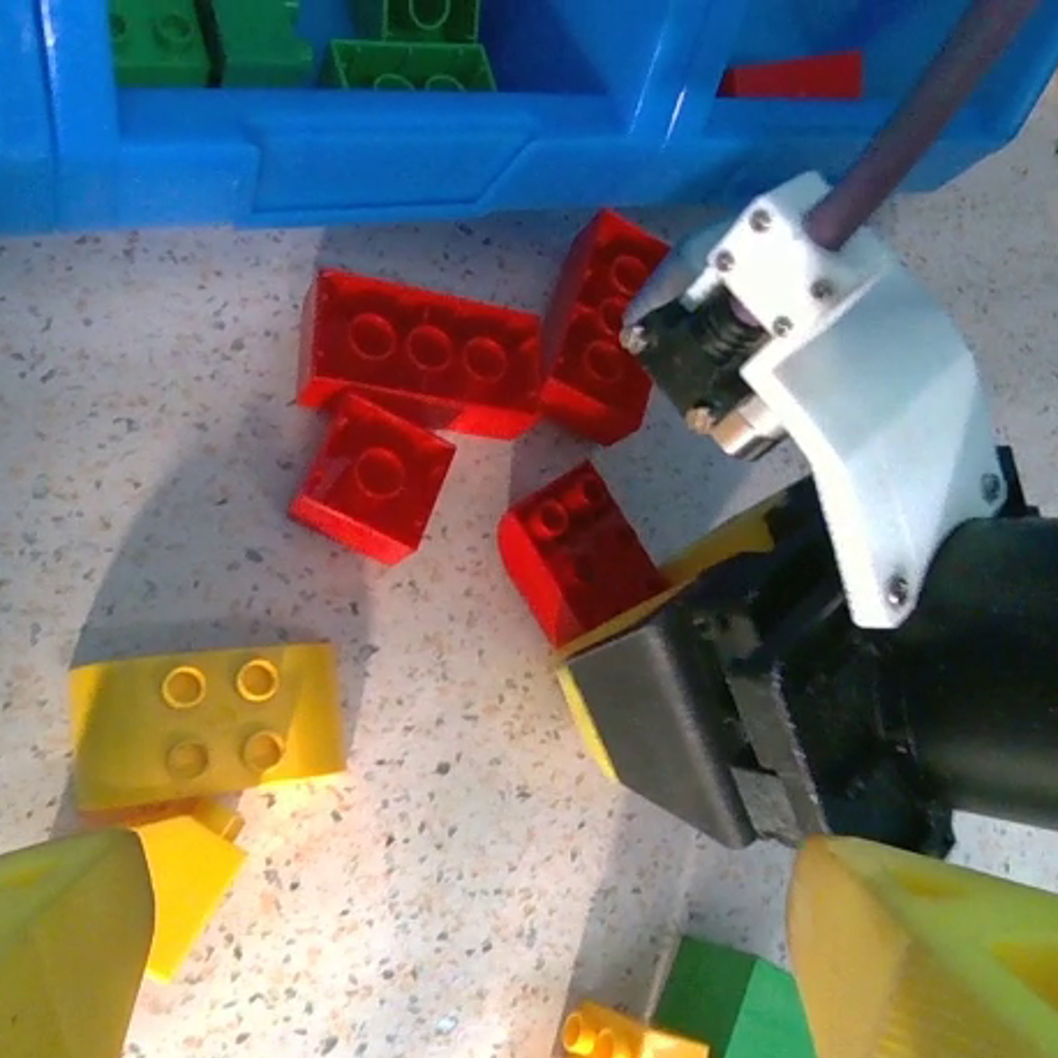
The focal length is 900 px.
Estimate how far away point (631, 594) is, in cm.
24.4
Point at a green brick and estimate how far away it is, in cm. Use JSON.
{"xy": [391, 68], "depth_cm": 25.2}
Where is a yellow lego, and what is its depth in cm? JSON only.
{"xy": [211, 721], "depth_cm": 19.9}
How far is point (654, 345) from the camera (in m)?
0.161
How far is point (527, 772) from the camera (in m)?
0.247
